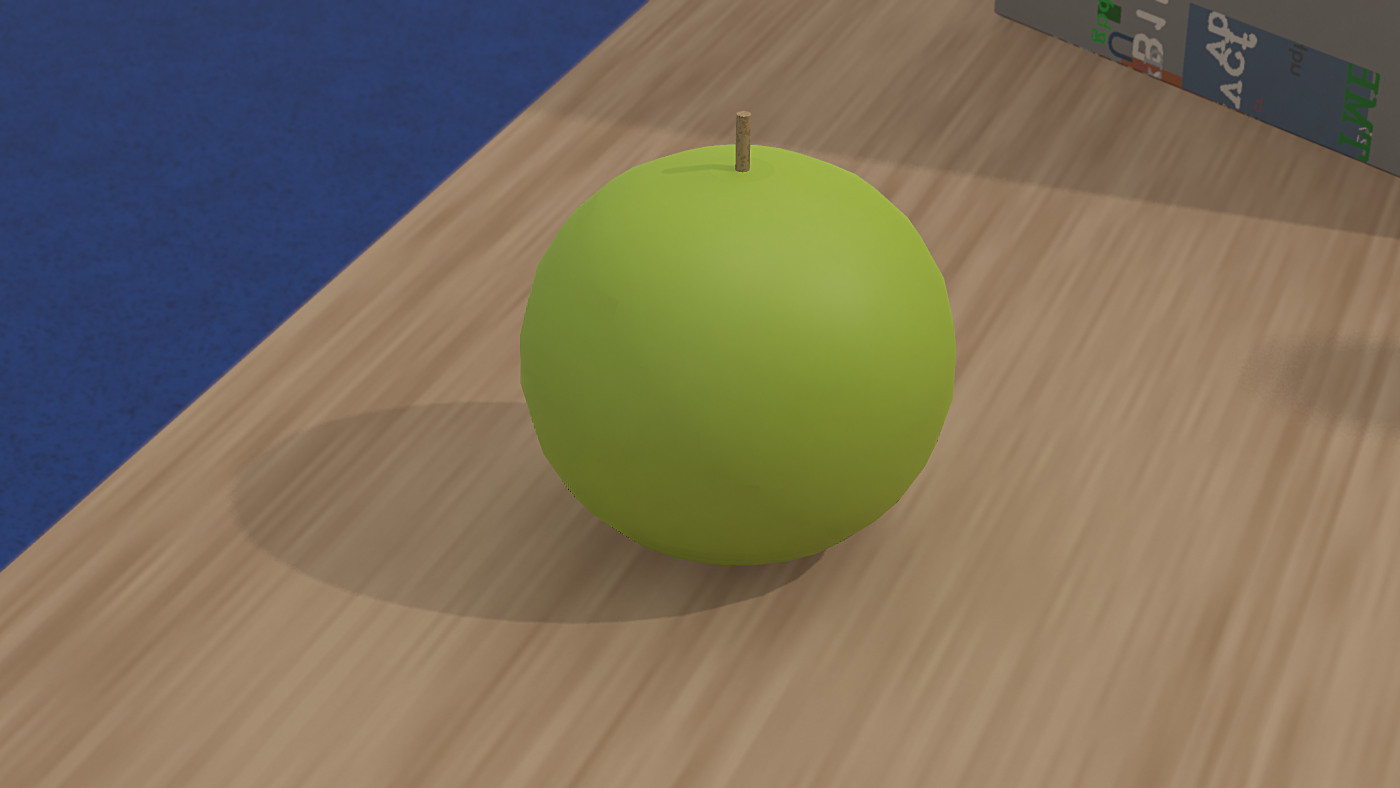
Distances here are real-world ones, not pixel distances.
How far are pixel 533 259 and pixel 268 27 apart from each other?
281.2 centimetres

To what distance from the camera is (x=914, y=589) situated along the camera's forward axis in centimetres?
49.9

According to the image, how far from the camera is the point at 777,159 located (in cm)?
48.9

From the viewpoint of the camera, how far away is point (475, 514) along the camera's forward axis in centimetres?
51.9

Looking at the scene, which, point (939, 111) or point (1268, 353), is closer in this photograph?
point (1268, 353)

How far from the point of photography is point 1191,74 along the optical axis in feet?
2.319

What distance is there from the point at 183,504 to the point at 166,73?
2.777m

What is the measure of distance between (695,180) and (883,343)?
0.043m

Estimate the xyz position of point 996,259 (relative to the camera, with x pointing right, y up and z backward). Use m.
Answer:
(0.065, 0.030, -0.621)

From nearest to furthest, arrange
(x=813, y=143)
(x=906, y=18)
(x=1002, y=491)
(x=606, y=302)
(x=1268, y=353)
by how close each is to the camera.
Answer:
1. (x=606, y=302)
2. (x=1002, y=491)
3. (x=1268, y=353)
4. (x=813, y=143)
5. (x=906, y=18)

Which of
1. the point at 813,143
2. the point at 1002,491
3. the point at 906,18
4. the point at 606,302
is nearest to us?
the point at 606,302

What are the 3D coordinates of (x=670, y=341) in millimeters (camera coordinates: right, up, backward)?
(-5, 9, -464)

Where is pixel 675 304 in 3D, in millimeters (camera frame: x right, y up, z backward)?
(-4, 15, -464)

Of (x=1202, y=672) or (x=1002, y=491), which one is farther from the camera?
(x=1002, y=491)

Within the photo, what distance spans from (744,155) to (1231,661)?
119 millimetres

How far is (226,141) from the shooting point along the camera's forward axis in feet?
10.006

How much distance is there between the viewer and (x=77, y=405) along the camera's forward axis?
98.94 inches

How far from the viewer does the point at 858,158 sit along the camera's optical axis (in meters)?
0.669

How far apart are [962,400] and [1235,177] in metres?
0.135

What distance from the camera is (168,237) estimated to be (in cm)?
283.0

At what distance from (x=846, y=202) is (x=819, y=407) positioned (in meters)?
0.038

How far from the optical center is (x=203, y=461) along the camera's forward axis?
1.756 feet
